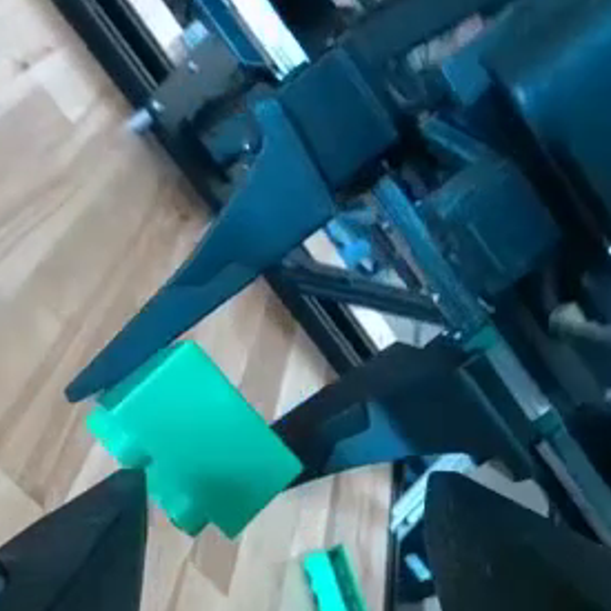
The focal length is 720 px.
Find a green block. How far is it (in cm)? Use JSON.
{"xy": [176, 423], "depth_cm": 16.3}
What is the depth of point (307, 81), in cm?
16.4
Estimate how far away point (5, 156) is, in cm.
43.7
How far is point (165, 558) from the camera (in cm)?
42.2
